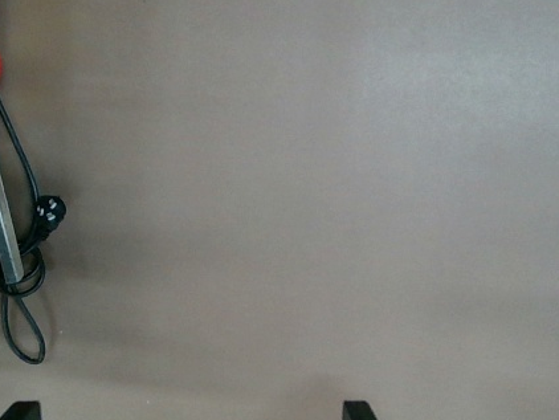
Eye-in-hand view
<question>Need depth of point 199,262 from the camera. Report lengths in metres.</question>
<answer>0.614 m.</answer>
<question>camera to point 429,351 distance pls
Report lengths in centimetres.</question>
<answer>Estimated at 64.4 cm.</answer>
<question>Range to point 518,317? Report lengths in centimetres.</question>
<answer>It's about 63.8 cm away.</answer>
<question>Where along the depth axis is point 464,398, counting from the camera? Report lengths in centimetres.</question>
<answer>About 65.8 cm.</answer>
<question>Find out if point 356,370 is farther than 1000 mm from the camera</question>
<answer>No</answer>
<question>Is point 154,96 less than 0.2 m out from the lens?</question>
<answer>No</answer>
